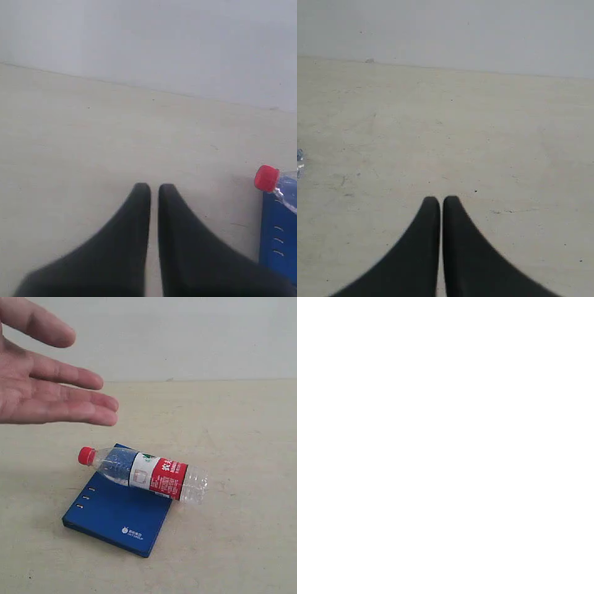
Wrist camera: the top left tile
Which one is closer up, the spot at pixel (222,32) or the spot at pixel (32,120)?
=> The closer one is the spot at pixel (32,120).
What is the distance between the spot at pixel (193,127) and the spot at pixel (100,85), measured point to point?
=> 23 centimeters
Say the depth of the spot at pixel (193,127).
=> 59 centimeters.
